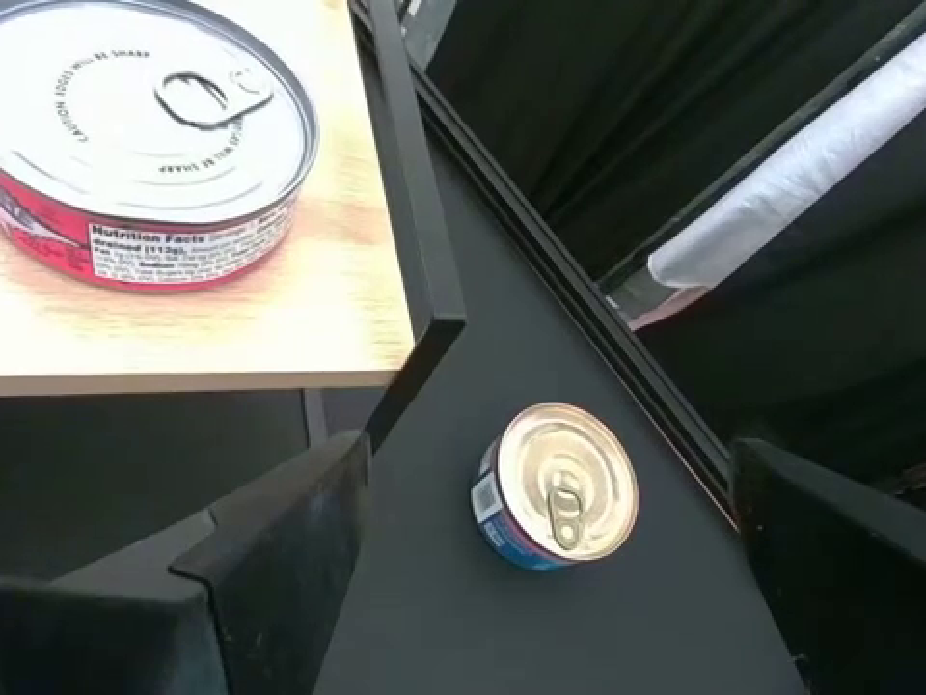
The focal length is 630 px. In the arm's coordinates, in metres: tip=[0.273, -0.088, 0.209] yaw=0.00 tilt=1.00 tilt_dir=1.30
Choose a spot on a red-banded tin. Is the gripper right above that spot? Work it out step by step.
Red-banded tin: pixel (128, 141)
Where the gripper would land: (329, 639)
Error right in the image ≈ -0.097 m
Error up in the image ≈ 0.084 m
Image right, in the arm's axes = (cos(yaw), sin(yaw)) = (cos(0.00), sin(0.00)) = (1.000, 0.000)
Image up, in the arm's axes = (-sin(yaw), cos(yaw)) = (0.000, 1.000)
Move = error right × image right + error up × image up = -0.097 × (1.000, 0.000) + 0.084 × (0.000, 1.000) = (-0.097, 0.084) m
Target = tip + move = (0.273, -0.088) + (-0.097, 0.084) = (0.176, -0.004) m
Length of the move = √((-0.097)² + 0.084²) = 0.128 m
Lined up (within 0.02 m)? 0.128 ≥ 0.02, so no
